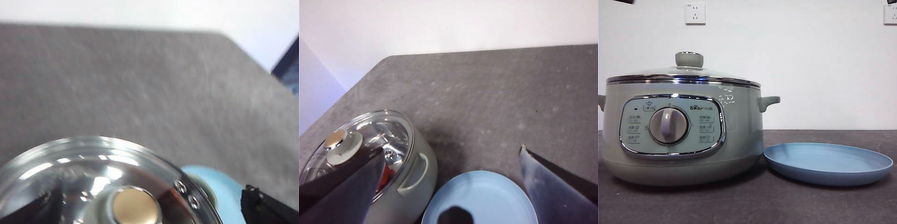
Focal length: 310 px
my fingertips and the lid at [128, 223], less than 10 inches apart?
Answer: Yes
